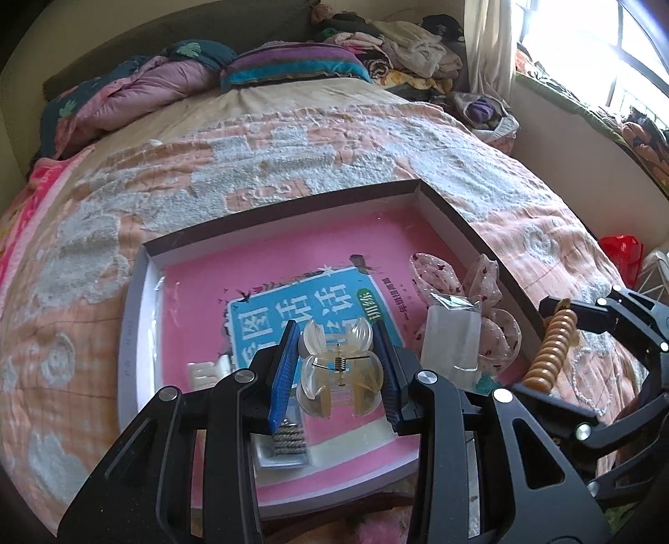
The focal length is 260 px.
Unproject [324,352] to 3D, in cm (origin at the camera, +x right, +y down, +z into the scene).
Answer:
(-0.4, 3.3, 9.6)

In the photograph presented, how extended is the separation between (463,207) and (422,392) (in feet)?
0.933

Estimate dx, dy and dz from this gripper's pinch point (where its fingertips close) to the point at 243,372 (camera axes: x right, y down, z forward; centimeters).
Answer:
(-3.0, 0.1, -5.2)

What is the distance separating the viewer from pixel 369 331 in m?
0.106

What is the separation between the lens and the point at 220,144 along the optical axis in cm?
39.9

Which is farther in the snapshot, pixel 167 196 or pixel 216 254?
pixel 167 196

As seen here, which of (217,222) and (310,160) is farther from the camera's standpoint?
(310,160)

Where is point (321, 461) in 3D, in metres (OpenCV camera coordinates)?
(-0.007, 0.120, 0.126)

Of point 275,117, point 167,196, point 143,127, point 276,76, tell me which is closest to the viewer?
point 167,196

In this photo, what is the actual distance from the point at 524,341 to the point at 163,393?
0.234 metres

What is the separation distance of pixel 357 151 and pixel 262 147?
158 mm

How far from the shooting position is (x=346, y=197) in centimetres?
24.8

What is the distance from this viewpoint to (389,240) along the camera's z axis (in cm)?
24.9

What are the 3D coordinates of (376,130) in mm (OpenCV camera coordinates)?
(85, -268, 456)

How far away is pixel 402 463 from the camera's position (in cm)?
12.3

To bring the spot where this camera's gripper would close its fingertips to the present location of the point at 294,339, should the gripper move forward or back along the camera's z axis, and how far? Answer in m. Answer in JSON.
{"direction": "back", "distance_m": 0.028}

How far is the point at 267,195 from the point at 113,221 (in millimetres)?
235

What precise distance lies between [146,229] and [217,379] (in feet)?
0.783

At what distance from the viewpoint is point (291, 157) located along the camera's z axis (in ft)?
1.192

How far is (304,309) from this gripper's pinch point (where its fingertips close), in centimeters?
6.8

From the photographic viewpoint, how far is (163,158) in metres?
0.372

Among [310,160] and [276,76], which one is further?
[276,76]

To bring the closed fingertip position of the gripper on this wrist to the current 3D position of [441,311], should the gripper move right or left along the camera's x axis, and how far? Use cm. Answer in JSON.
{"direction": "right", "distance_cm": 7.0}

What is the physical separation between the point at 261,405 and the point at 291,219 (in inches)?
7.68

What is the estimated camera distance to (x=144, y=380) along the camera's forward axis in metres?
0.141

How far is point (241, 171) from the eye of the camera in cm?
33.3

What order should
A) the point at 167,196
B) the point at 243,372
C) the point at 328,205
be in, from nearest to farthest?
the point at 243,372
the point at 328,205
the point at 167,196
